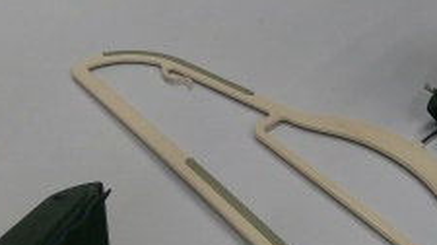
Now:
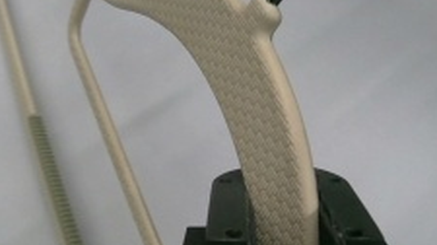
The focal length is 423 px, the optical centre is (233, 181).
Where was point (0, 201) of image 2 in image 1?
[126, 227]
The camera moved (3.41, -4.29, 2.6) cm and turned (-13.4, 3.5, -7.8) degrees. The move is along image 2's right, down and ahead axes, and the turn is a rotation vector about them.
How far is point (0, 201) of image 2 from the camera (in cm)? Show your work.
In image 1: (126, 227)
Lens distortion: small
Without the rotation = (126, 227) rotated by (13.4, -3.5, 7.8) degrees = (99, 111)
Shift in x = 99 - 0 = 99 px
Pixels from centre = 99 - 233 = -134 px
Depth = (focal length * move right - pixels from centre * move ahead) / shift = (423 * 3.41 - (-134) * 2.6) / 99 = (1442.43 - (-348.4)) / 99 = 1790.83 / 99 = 18.1 cm
